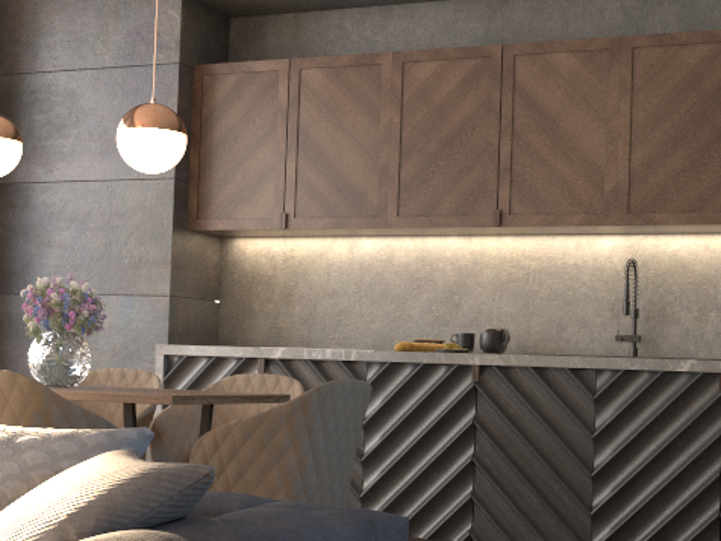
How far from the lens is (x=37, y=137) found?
7.27 meters

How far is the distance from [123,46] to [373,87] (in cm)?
141

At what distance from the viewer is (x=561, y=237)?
21.4 feet

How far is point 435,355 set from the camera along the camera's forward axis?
6.09 m

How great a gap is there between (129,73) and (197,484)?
506 centimetres

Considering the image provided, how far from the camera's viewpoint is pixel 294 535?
2.33 m

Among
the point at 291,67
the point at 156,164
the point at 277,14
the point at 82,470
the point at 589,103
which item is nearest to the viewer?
the point at 82,470

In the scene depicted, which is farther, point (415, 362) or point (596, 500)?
point (415, 362)

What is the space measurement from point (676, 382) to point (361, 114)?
2.07m

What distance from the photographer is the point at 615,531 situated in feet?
18.7

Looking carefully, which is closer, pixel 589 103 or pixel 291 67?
pixel 589 103

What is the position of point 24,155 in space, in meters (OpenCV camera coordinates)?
(-1.81, -0.62, 7.29)

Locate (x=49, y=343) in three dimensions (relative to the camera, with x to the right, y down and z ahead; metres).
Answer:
(-1.07, 0.25, 4.62)

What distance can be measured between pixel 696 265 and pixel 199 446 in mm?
3015

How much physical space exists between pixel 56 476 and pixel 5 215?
16.6 ft

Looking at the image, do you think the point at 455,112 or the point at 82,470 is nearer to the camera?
the point at 82,470

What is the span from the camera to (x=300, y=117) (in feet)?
22.2

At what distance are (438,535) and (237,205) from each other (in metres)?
2.01

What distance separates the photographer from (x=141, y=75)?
7013 millimetres

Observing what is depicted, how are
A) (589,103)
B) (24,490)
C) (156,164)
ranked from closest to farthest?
(24,490) < (156,164) < (589,103)

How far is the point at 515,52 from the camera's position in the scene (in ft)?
20.7

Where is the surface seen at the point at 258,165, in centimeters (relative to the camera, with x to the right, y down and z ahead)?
(-52, -53, 685)

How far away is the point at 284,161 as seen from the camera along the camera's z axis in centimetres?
678
